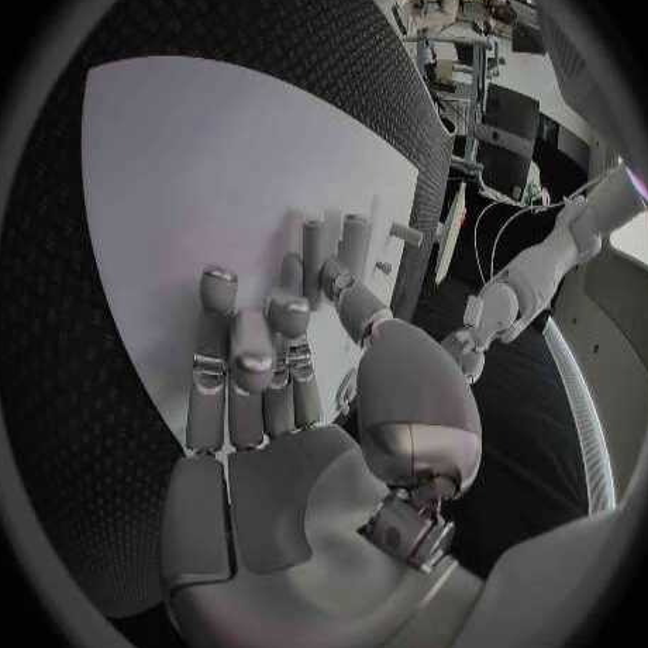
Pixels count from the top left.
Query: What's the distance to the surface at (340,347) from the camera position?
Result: Its depth is about 10.2 inches.
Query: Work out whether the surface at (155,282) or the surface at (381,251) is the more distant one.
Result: The surface at (381,251) is the more distant one.
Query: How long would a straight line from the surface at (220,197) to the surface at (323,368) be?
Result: About 7.8 inches apart.
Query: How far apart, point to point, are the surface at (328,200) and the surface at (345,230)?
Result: About 1.0 inches, straight-line.
